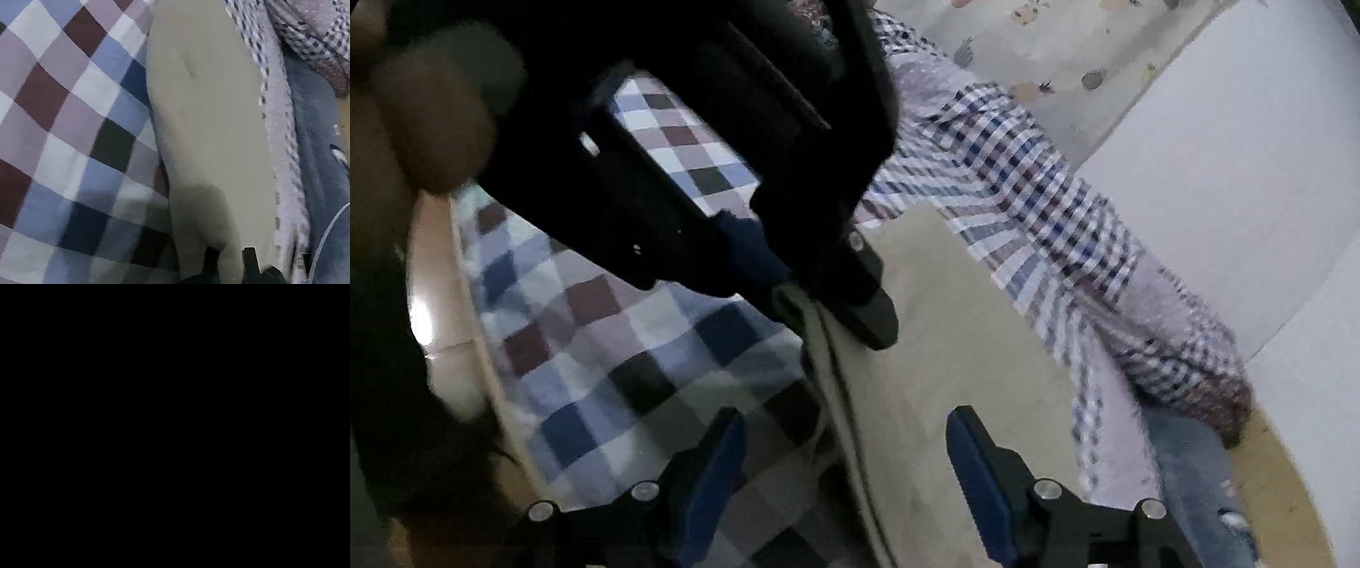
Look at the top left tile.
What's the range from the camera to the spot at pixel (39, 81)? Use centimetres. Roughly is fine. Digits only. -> 12
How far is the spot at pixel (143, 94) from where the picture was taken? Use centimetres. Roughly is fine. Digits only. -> 17
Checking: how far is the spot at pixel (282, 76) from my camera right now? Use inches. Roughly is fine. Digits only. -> 35
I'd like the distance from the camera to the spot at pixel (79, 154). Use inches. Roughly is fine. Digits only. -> 5
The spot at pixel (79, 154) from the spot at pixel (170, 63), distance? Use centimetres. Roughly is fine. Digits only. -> 10
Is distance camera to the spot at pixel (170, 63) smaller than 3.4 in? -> Nope.
